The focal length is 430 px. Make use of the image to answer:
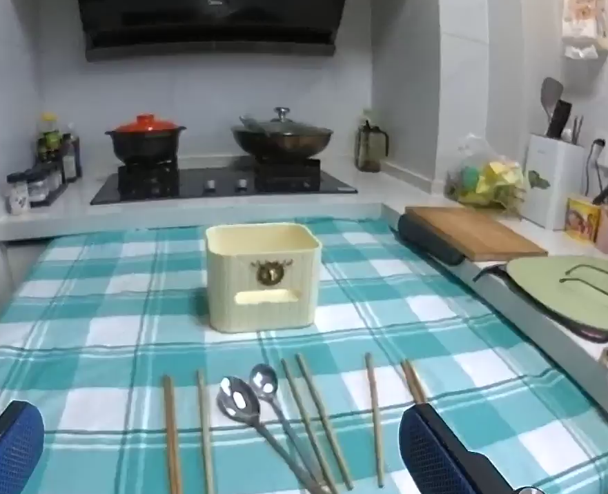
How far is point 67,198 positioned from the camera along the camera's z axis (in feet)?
3.601

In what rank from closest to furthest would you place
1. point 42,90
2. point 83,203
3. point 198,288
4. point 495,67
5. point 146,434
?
point 146,434 → point 198,288 → point 83,203 → point 495,67 → point 42,90

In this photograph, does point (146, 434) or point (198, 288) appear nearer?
point (146, 434)

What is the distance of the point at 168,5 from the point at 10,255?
918 mm

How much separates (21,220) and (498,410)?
108.2 centimetres

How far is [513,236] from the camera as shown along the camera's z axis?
89.4 centimetres

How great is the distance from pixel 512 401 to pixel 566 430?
0.293 feet

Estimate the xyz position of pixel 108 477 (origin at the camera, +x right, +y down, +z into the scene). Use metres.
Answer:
(-0.181, 0.223, 0.336)

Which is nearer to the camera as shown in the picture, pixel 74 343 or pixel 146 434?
pixel 146 434

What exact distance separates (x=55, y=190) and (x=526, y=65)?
1.455 meters

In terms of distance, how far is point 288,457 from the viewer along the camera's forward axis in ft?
1.287

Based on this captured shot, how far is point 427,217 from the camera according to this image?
3.196 feet

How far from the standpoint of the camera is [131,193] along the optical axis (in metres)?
1.134

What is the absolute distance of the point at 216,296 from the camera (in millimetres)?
600

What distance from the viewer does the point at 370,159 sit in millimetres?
1597

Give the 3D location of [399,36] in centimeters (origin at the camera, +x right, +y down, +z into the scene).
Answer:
(36.7, -74.0, 135.6)

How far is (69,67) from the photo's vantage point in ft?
4.215

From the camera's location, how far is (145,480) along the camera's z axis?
341 millimetres

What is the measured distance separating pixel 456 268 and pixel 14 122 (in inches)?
48.79

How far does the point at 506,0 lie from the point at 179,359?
4.341 feet

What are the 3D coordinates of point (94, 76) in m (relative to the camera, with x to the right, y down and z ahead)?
(-0.726, -0.643, 1.325)

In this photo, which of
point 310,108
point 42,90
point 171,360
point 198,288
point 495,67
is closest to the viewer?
point 171,360

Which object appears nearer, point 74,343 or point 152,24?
point 74,343
